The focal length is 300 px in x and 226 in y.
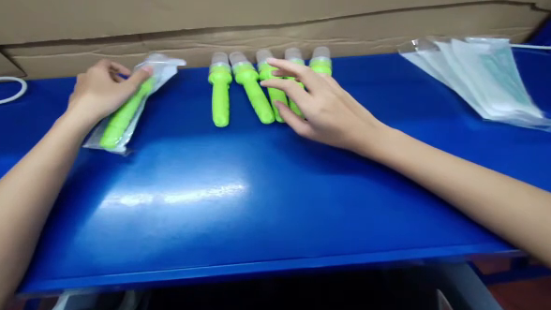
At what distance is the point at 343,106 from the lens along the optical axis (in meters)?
0.298

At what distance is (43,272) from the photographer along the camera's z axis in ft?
0.855

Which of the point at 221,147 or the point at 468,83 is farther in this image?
the point at 468,83

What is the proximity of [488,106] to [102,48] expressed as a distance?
0.556 metres

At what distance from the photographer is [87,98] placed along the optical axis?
29.6 cm

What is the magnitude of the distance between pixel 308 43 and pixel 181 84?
0.755 feet

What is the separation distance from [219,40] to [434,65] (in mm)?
340

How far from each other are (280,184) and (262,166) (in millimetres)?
32

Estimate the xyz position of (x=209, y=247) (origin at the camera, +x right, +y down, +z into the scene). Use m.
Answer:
(-0.061, 0.108, 0.286)

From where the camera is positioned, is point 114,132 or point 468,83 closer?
point 114,132

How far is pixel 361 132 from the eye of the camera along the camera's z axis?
1.013ft

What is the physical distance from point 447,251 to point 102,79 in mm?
413

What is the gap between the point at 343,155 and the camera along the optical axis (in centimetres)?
36.0

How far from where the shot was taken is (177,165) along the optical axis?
0.339 m

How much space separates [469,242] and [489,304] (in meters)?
0.226

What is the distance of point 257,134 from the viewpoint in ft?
1.237

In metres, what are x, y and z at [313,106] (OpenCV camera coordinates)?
(0.037, -0.063, 0.290)

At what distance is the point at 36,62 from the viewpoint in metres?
0.418

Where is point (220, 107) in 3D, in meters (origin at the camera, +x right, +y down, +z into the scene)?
(-0.073, -0.082, 0.381)

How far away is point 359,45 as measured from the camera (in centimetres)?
49.8
